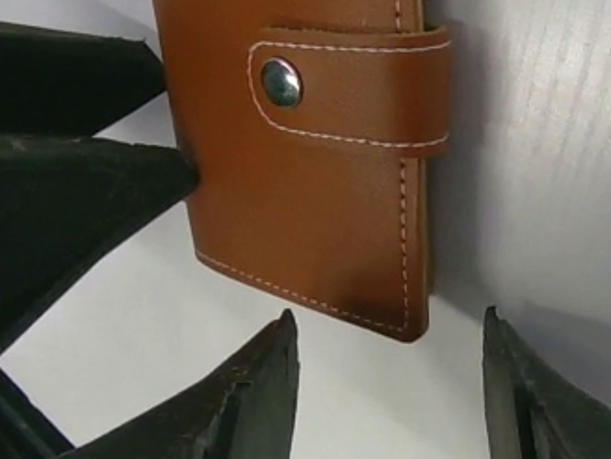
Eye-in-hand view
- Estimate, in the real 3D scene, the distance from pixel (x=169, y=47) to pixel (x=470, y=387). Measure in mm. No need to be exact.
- About 102 millimeters apart.
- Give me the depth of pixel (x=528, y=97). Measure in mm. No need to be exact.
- I'd estimate 126 millimeters.
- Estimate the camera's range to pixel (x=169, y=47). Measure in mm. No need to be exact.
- That's 169 millimeters.
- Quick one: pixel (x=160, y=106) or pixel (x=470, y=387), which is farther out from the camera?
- Pixel (x=160, y=106) lies farther out.
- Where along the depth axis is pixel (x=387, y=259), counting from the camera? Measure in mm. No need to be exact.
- It's roughly 147 millimeters from the lens.
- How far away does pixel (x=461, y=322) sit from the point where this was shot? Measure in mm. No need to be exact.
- The depth is 157 millimeters.
